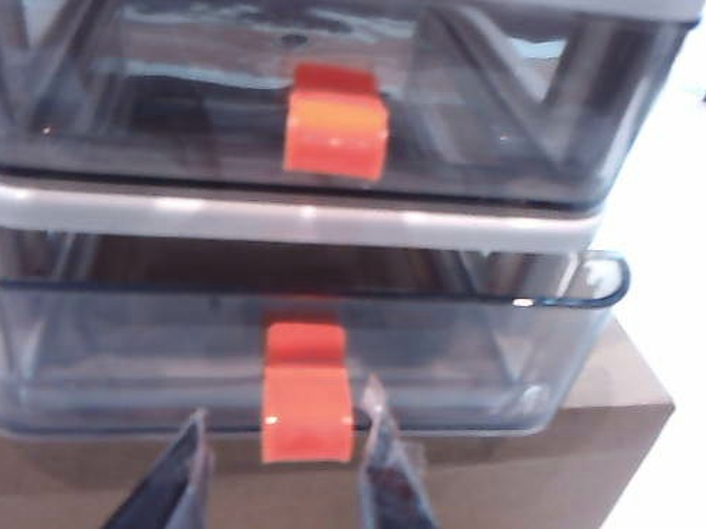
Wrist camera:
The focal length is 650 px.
The red handle lies ahead of the gripper tips, along the gripper axis, by 2.1cm.
